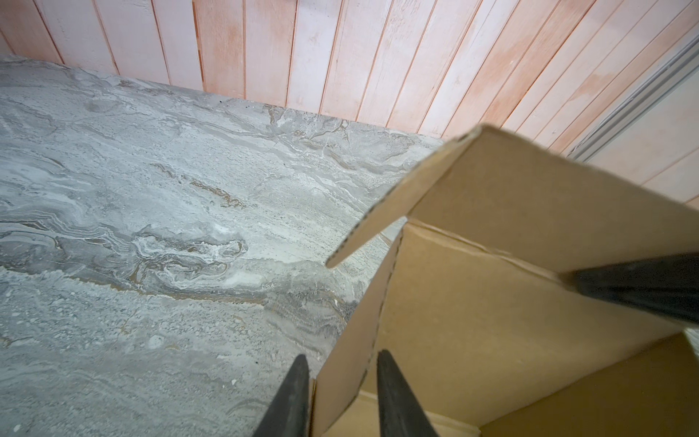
(1) Before approaching the box at (x=554, y=223), how far must I move horizontally and vertically to be lined up?
Solution: right 70 mm; up 52 mm
(2) What's the forward offset of the box at (x=554, y=223) from the fingertips along the tool axis?
Solution: 10 mm
